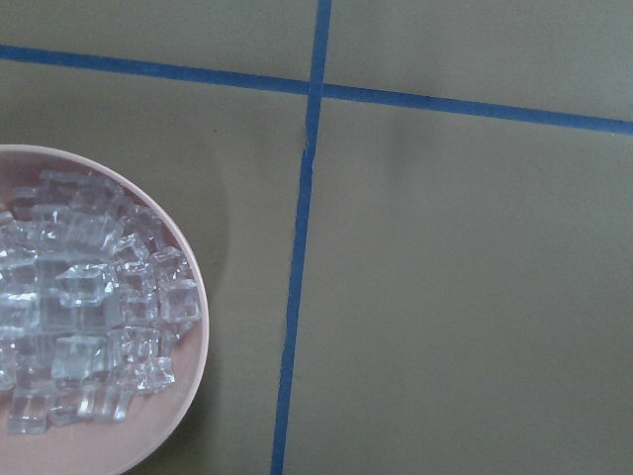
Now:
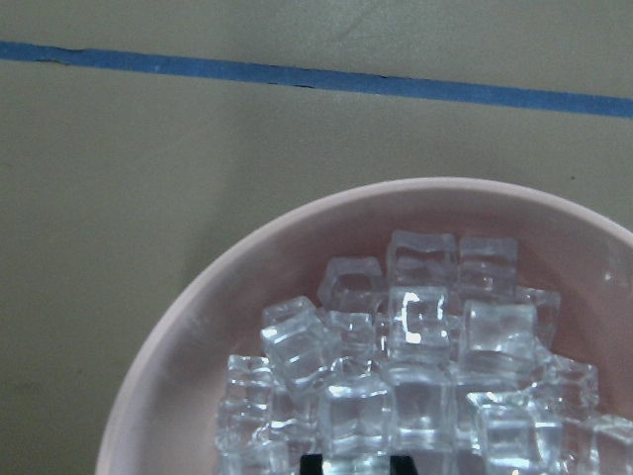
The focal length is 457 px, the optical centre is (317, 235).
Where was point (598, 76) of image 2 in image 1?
[232, 58]
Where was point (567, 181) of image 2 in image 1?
[209, 133]
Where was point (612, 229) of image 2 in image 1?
[109, 173]
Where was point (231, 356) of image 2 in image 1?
out of view
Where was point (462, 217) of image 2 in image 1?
[56, 164]
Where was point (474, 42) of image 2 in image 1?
[142, 30]
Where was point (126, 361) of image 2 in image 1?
out of view
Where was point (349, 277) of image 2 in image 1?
[22, 199]
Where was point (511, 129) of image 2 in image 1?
[170, 95]
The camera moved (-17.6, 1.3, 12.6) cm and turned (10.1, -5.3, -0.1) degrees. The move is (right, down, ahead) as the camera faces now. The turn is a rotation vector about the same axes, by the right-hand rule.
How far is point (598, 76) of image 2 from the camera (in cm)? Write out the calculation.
In image 1: (232, 58)
Lens distortion: small
With the camera's turn undone = (232, 58) rotated by (-10.1, 5.3, 0.1) degrees = (279, 147)
Disparity in x = 279 - 598 = -319 px
Pixels from centre = 279 - 317 = -38 px
Depth = (focal length * move right - pixels from centre * move ahead) / disparity = (457 * (-17.6) - (-38) * 12.6) / (-319) = (-8043.2 - (-478.8)) / (-319) = -7564.4 / (-319) = 23.7 cm
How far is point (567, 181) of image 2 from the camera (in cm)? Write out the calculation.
In image 1: (209, 133)
Lens distortion: small
With the camera's turn undone = (209, 133) rotated by (-10.1, 5.3, 0.1) degrees = (255, 216)
Disparity in x = 255 - 567 = -312 px
Pixels from centre = 255 - 317 = -62 px
Depth = (focal length * move right - pixels from centre * move ahead) / disparity = (457 * (-17.6) - (-62) * 12.6) / (-312) = (-8043.2 - (-781.2)) / (-312) = -7262 / (-312) = 23.3 cm
